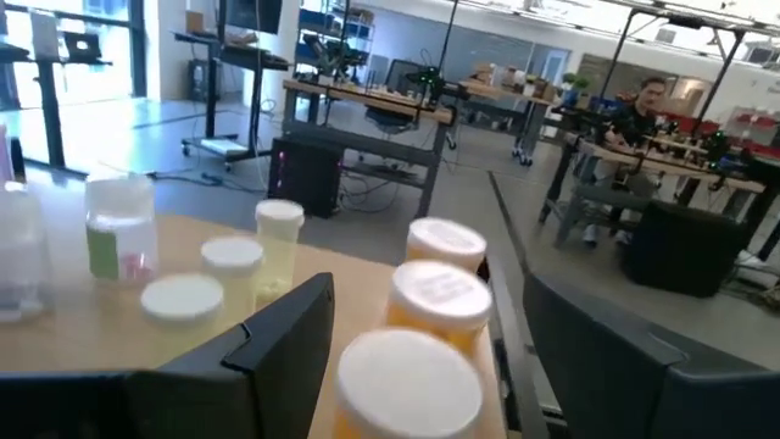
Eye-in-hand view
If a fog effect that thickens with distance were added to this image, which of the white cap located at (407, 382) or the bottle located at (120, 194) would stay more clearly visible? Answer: the white cap
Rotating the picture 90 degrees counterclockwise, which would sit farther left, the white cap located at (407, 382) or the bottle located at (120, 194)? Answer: the bottle
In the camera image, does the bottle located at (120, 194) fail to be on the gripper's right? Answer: yes
